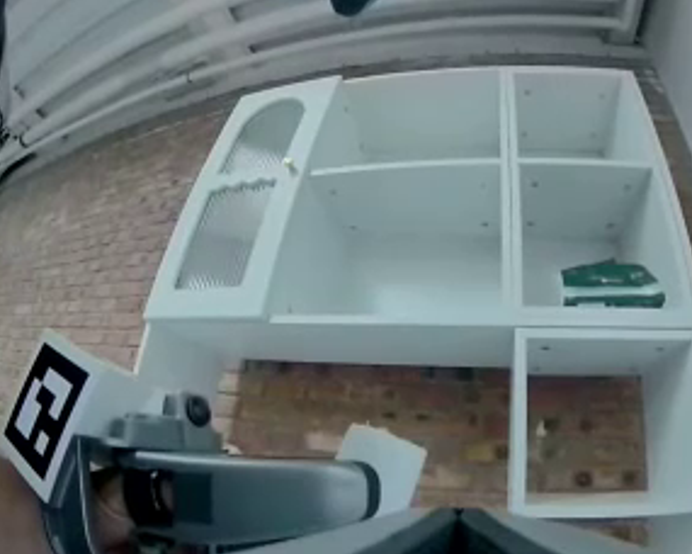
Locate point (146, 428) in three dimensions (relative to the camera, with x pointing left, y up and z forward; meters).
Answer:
(0.101, -0.070, 0.172)

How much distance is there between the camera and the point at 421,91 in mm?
901

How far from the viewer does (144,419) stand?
0.573 feet

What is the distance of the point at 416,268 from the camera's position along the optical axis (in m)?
0.875

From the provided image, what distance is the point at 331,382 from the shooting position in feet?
2.952

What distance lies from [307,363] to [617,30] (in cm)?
184.0

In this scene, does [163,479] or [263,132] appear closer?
[163,479]

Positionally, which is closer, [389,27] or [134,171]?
[389,27]

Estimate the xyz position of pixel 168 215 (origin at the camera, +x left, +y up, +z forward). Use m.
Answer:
(0.719, 0.252, 1.511)

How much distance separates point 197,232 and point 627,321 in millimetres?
854

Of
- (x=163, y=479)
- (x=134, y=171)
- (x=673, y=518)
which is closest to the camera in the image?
(x=163, y=479)

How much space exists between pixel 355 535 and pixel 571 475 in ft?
2.514

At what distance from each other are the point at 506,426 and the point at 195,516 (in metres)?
0.727

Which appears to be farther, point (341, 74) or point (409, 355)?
point (341, 74)

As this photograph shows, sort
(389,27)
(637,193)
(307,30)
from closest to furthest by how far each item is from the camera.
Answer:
(637,193), (389,27), (307,30)

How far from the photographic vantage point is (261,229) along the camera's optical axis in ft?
2.444

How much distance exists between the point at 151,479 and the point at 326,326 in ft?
1.570

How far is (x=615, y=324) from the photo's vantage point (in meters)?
0.429

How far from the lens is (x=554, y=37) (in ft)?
4.366

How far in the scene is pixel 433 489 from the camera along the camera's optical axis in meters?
0.694

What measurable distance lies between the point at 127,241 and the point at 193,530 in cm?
166.6

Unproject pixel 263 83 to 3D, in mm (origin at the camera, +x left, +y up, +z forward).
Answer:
(448, 963, 1833)

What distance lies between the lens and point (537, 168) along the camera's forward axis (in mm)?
627
